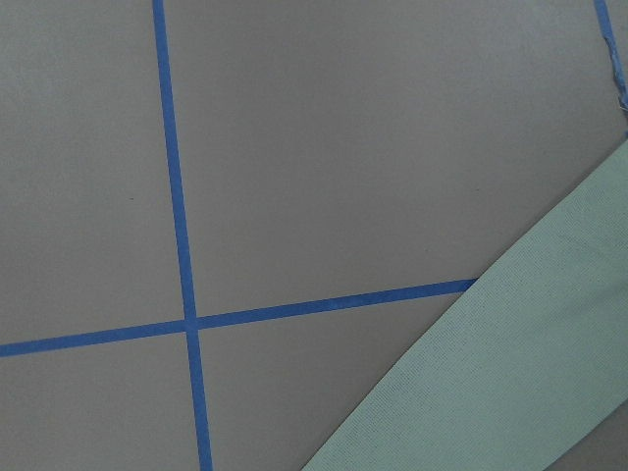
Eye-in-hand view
> In this picture, how far from the camera is the spot at pixel [287, 26]? Use centimeters.
Estimated at 41.0 cm.
> Quick check: how far is the spot at pixel [443, 300] from the spot at pixel [581, 23]? Use centimeters.
About 28.4 cm.
> Estimate the distance from the camera to the spot at pixel [392, 80]. Use centimeters.
It's 40.4 cm away.
> The spot at pixel [564, 288] — depth? Use centimeters.
I'd estimate 38.1 cm.
> What depth does the camera see the spot at pixel [10, 303] at? Use centimeters.
The spot at pixel [10, 303] sits about 38.0 cm away.
> I'm wondering how far the spot at pixel [287, 26] is from the spot at pixel [564, 288]. Use centimeters.
My estimate is 33.0 cm.
> Distance of the spot at pixel [443, 300] from camera < 59 cm? (yes/no)
Yes.
> How far is the spot at pixel [238, 94] from me, looking through this camera? Use centimeters.
I'd say 40.2 cm.
